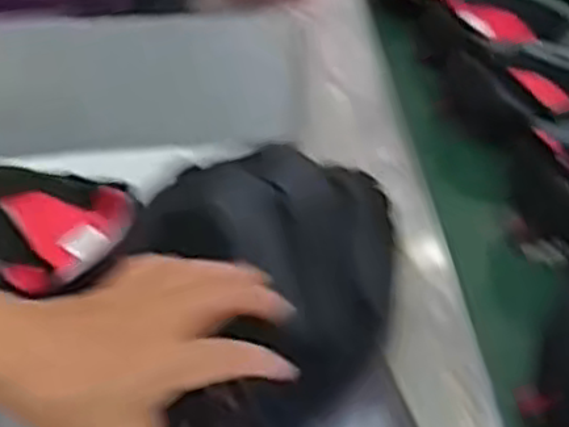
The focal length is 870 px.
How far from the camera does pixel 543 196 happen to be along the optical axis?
910mm

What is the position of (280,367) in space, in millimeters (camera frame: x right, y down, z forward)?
(-3, 87, 503)

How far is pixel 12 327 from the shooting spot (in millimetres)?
420

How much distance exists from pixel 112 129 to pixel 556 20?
639mm

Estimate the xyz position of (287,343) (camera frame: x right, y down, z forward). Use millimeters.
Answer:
(1, 75, 516)

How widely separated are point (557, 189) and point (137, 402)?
1.931 ft

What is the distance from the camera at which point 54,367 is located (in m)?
0.42

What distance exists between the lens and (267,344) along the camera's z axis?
0.50m

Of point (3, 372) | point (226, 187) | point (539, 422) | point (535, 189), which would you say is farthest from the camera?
point (535, 189)

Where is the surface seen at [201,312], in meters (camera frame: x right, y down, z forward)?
(-0.045, 0.053, 0.476)

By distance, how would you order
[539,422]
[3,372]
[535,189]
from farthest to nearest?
[535,189]
[539,422]
[3,372]

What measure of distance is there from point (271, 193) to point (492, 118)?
486 millimetres

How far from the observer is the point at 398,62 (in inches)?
50.23

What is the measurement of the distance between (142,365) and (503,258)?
0.48 m

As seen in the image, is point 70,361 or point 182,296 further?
point 182,296

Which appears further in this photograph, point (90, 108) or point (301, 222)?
point (90, 108)

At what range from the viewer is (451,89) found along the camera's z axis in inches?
41.09

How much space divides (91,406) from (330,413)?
224 mm

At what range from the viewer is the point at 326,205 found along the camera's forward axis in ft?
1.93

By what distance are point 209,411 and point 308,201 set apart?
151 mm

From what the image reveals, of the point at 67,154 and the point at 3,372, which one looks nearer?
the point at 3,372

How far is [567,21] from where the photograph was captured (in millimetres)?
1165

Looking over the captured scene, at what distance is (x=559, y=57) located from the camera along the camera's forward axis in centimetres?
111.4
